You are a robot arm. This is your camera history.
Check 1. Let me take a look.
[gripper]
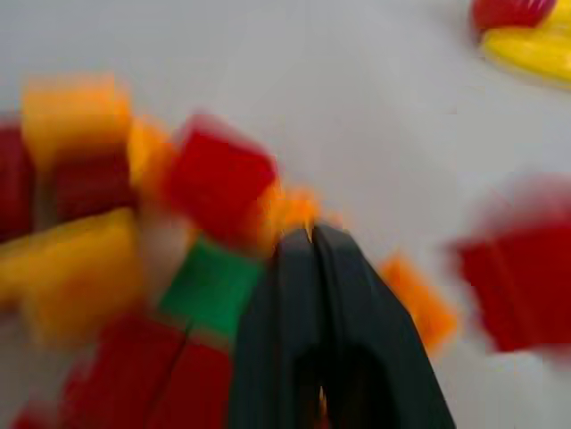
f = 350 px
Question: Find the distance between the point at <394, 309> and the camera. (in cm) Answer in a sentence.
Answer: I'd estimate 6.4 cm.

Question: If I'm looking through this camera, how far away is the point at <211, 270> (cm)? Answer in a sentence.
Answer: I'd estimate 12.7 cm.

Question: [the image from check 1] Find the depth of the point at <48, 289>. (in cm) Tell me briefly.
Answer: Maybe 10.9 cm.

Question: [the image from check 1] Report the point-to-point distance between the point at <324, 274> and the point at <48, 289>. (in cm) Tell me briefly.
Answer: About 9.1 cm apart.

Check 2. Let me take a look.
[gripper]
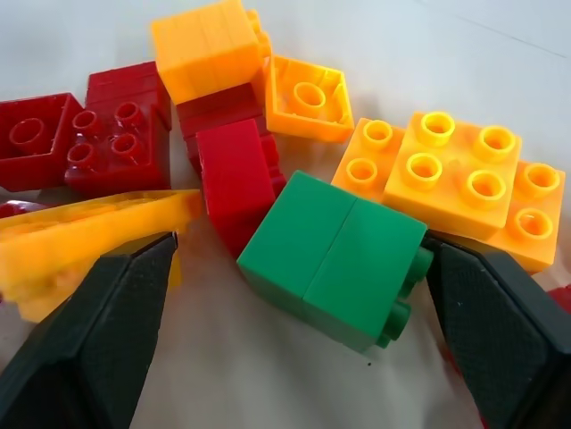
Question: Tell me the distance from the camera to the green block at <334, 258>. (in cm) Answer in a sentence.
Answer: It's roughly 8.4 cm from the lens.

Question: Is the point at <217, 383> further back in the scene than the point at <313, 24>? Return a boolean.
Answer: false

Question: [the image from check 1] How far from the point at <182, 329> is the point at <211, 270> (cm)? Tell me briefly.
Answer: 2.3 cm

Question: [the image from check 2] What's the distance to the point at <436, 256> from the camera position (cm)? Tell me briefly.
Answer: Roughly 8.3 cm from the viewpoint.

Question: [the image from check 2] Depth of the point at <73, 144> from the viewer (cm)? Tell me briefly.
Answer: Estimated at 11.6 cm.

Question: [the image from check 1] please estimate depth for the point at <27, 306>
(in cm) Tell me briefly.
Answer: About 11.0 cm.

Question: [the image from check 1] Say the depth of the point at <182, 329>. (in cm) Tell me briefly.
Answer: 11.3 cm or so.

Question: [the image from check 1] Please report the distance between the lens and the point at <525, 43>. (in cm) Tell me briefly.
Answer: Maybe 30.5 cm.

